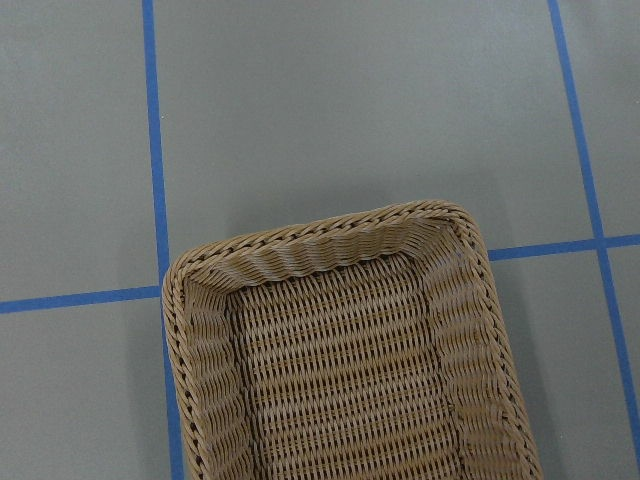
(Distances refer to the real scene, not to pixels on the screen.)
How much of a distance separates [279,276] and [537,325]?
238mm

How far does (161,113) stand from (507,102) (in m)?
0.329

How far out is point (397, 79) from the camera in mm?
447

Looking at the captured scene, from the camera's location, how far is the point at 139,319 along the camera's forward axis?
0.402 m

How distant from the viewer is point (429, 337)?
1.314 ft

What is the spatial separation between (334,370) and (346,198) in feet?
0.503

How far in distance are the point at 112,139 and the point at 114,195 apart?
0.052 m

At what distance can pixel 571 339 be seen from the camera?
42.2 centimetres

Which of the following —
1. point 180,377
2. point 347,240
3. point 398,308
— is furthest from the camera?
point 398,308

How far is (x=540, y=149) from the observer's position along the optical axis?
44.5 centimetres

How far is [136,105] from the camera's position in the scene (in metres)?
0.429

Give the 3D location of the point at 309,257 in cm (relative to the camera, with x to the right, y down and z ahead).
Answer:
(-0.9, 1.3, 37.9)

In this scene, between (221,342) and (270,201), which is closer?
(221,342)

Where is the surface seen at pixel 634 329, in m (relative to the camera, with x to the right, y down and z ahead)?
(0.290, 0.081, 0.427)

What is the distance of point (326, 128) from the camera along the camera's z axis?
0.436 metres

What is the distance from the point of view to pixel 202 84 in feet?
1.428

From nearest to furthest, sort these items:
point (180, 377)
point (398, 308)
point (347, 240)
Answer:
point (180, 377) → point (347, 240) → point (398, 308)

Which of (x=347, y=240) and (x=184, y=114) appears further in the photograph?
(x=184, y=114)

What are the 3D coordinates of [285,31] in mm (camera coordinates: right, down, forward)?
(-33, -203, 447)

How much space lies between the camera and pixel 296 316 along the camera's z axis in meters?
0.395

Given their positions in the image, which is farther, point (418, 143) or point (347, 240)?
point (418, 143)

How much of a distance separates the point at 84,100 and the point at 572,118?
1.521 feet

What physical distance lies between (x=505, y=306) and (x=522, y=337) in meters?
0.031
